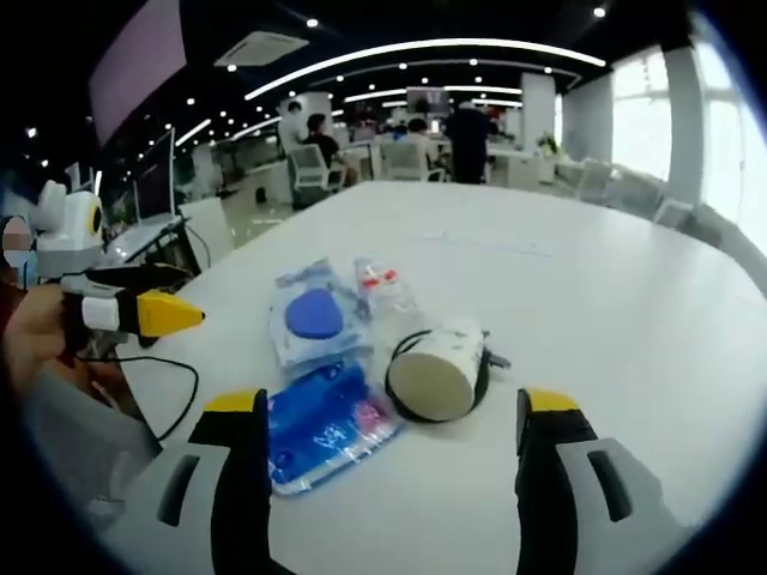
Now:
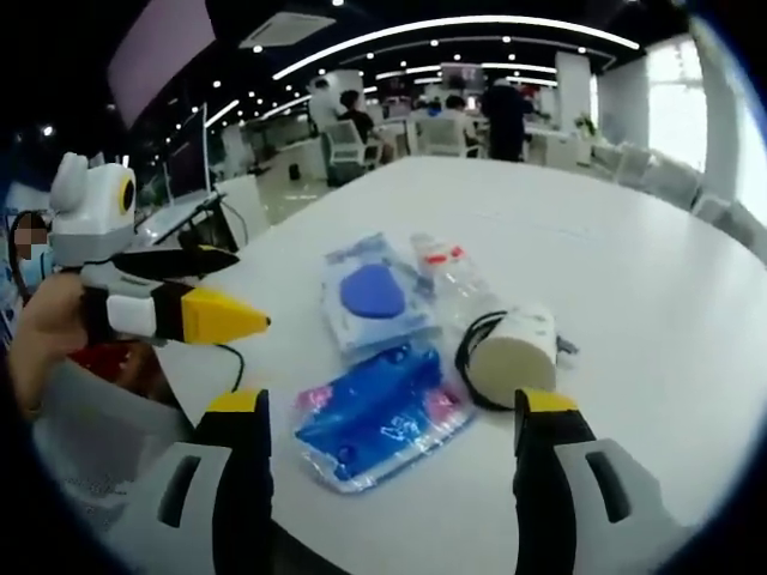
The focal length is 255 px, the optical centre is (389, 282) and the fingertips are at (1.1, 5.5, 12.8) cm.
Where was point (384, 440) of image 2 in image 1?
[317, 448]
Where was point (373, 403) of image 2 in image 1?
[308, 414]
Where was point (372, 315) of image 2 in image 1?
[312, 336]
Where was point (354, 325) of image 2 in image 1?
[295, 344]
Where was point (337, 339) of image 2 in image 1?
[279, 357]
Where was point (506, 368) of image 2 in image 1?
[418, 383]
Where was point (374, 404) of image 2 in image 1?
[309, 415]
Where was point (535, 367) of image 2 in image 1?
[447, 381]
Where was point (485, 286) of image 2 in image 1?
[415, 307]
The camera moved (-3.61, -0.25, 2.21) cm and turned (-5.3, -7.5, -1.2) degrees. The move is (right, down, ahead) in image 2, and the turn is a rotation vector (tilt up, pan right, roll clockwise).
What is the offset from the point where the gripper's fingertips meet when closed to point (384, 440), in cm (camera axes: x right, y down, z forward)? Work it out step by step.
In image 1: (317, 448)
Lens distortion: too large to triangulate
Depth ≈ 17.4 cm
Right of the camera ≈ -0.4 cm
Down from the camera ≈ 12.6 cm
From the fingertips = (right, down, depth) - fingertips = (-0.4, 12.6, 17.4) - (1.1, 5.5, 12.8) = (-1.5, 7.1, 4.6) cm
Is that point where the fingertips would close? no
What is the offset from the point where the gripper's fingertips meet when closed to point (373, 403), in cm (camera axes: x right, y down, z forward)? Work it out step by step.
In image 1: (308, 414)
Lens distortion: too large to triangulate
Depth ≈ 19.6 cm
Right of the camera ≈ -1.3 cm
Down from the camera ≈ 10.2 cm
From the fingertips = (right, down, depth) - fingertips = (-1.3, 10.2, 19.6) - (1.1, 5.5, 12.8) = (-2.4, 4.7, 6.8) cm
Is that point where the fingertips would close? no
